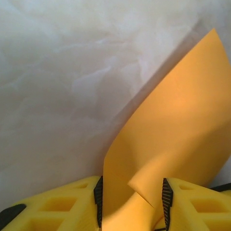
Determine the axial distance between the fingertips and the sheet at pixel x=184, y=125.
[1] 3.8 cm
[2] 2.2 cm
1
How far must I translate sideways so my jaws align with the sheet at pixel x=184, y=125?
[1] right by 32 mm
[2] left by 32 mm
1
